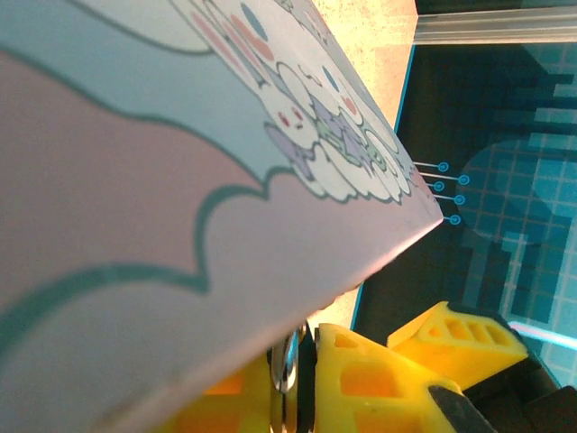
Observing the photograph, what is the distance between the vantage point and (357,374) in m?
0.070

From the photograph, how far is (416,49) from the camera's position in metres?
0.691

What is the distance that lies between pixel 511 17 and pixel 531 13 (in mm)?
27

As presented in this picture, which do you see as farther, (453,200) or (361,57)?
(453,200)

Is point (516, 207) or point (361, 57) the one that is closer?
point (361, 57)

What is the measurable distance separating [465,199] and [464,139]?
0.367 feet

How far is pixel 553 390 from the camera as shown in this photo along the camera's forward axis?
0.540 ft

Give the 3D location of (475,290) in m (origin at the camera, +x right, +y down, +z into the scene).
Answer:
(0.328, 0.130, 0.611)

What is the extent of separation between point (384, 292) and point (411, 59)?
0.461 meters

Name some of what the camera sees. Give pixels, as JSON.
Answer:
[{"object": "tin", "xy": [180, 180]}]

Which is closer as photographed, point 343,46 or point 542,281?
point 343,46

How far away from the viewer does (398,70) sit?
1.884ft

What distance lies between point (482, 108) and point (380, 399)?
2.298ft

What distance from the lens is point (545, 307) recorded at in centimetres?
56.3

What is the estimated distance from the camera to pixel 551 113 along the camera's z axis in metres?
0.582

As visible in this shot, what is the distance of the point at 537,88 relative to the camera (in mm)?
593

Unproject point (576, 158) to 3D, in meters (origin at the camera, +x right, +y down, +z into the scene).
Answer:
(0.467, -0.093, 0.562)

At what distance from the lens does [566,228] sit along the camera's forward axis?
560mm
